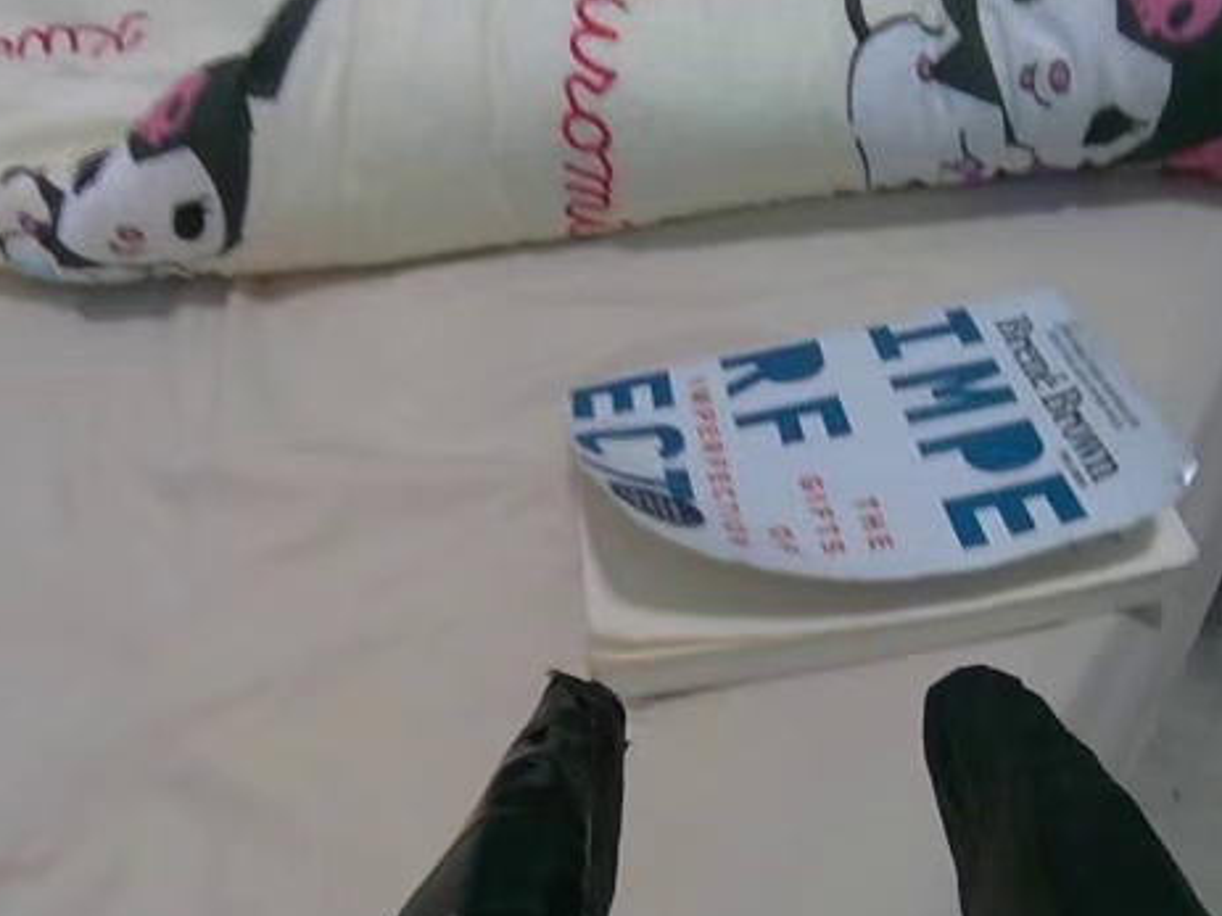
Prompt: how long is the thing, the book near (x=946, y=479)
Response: Roughly 7.9 inches.

